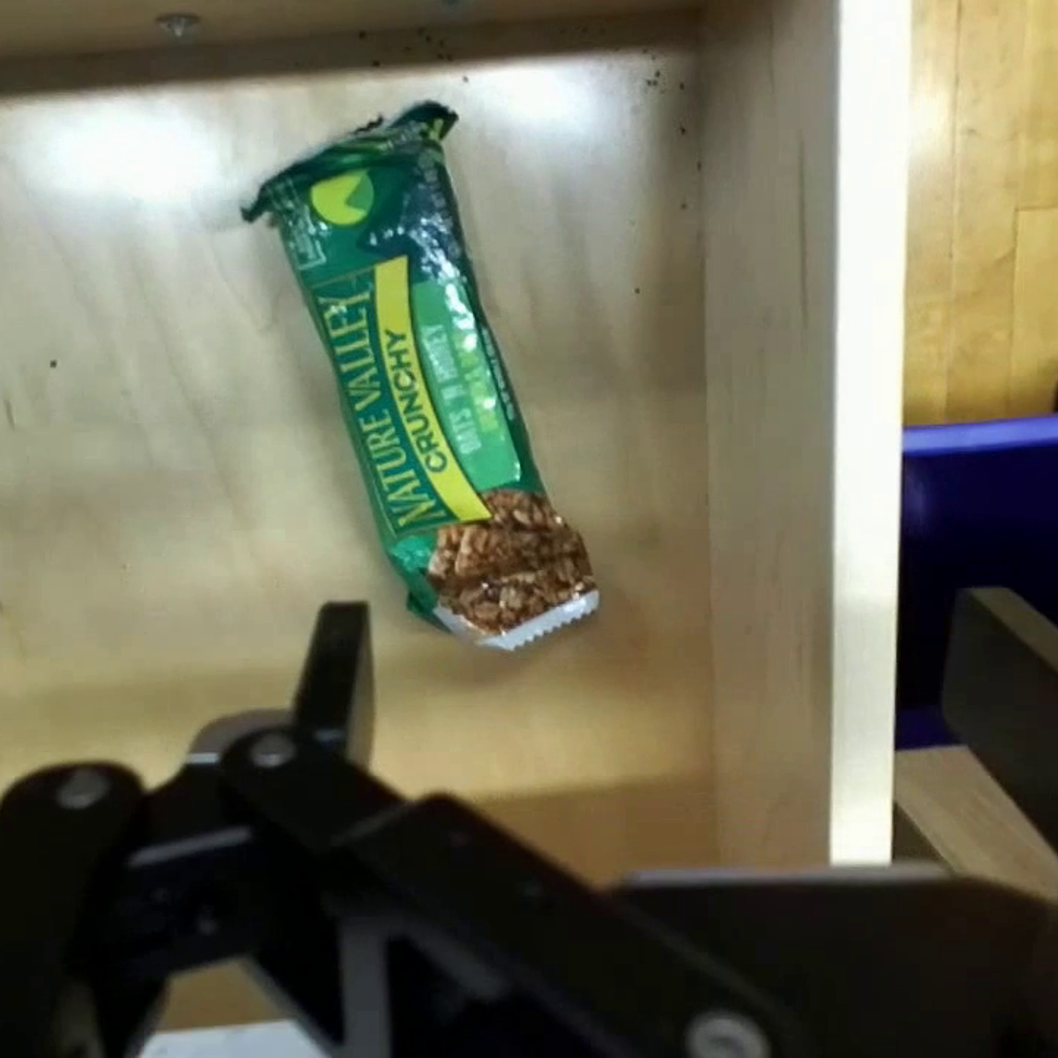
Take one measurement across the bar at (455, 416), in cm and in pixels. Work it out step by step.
Real size ~ 13.5 cm
Edge pixels: (338, 138), (547, 635)
Size in pixels = sqrt((547 - 338)**2 + (635 - 138)**2) = 539 px
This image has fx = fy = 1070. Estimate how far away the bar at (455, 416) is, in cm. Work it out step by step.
Distance from the camera = focal length * real size / size in pixels = 1070 * 13.5 / 539 = 26.8 cm
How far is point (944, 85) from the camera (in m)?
0.94
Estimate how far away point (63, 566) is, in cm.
28.9
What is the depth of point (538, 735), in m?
0.31
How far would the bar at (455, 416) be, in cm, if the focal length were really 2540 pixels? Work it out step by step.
Distance from the camera = focal length * real size / size in pixels = 2540 * 13.5 / 539 = 63.6 cm
